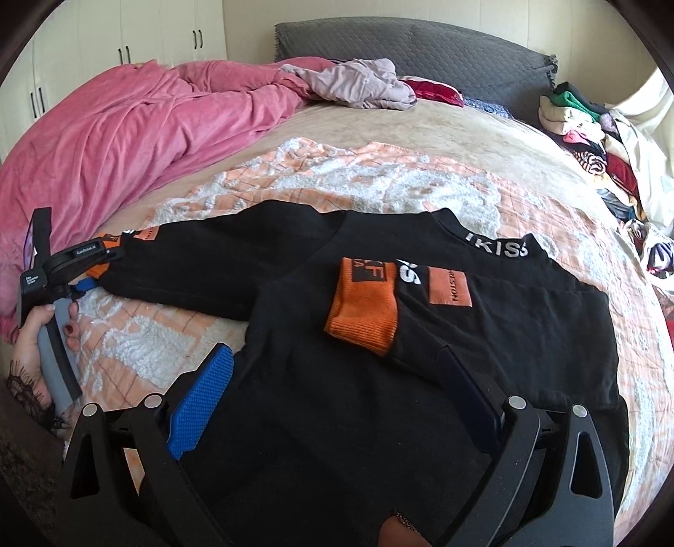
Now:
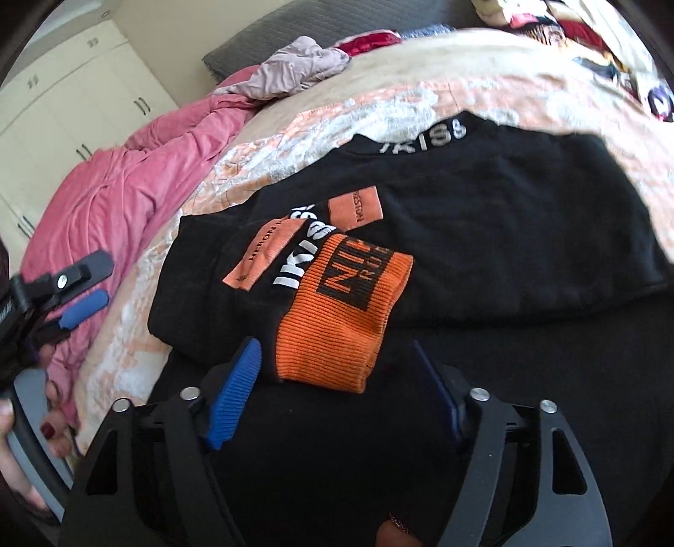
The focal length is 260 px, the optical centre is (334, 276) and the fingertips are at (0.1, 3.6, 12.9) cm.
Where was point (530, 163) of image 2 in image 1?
[562, 301]
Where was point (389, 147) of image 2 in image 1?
[472, 238]
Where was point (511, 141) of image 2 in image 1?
[553, 276]
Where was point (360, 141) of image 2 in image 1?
[450, 218]
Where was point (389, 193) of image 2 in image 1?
[474, 284]
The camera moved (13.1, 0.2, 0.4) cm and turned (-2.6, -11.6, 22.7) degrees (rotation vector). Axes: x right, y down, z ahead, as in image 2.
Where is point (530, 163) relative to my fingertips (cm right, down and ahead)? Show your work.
Same point in image 1: (562, 301)
Lens distortion: too large to triangulate
Depth by eye ≈ 15.1 cm
Right of the camera ≈ 16.0 cm
Down from the camera ≈ -9.2 cm
From the fingertips = (right, down, depth) - fingertips = (16.0, -9.2, 15.1) - (0.1, 3.6, 12.9) = (15.9, -12.8, 2.2) cm
Is that point where the fingertips would close? no
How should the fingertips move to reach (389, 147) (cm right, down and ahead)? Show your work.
Same point in image 1: (472, 238)
Lens distortion: too large to triangulate
Depth by eye ≈ 23.6 cm
Right of the camera ≈ 5.6 cm
Down from the camera ≈ -13.1 cm
From the fingertips = (right, down, depth) - fingertips = (5.6, -13.1, 23.6) - (0.1, 3.6, 12.9) = (5.5, -16.7, 10.7) cm
Is that point where the fingertips would close? no
